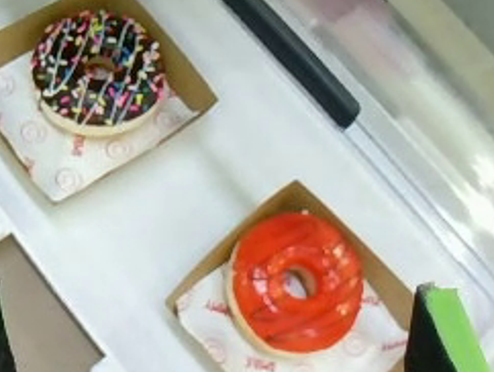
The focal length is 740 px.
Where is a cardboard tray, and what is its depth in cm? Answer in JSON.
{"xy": [294, 197], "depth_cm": 49.5}
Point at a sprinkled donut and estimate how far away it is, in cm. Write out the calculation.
Position in the image: (99, 72)
Edges: (34, 86), (160, 60)
Size in pixels = sqrt((160 - 34)^2 + (86 - 60)^2) = 129 px
True size: about 8.9 cm
Distance = focal length * true size / size in pixels = 740 * 8.9 / 129 = 51.1 cm
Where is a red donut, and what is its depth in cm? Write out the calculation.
Position in the image: (299, 248)
Edges: (294, 213), (294, 352)
Size in pixels = 352 - 213 = 139 px
True size: about 9.2 cm
Distance = focal length * true size / size in pixels = 740 * 9.2 / 139 = 49.0 cm
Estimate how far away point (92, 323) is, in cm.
44.5
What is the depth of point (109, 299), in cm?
46.2
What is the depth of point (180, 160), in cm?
52.1
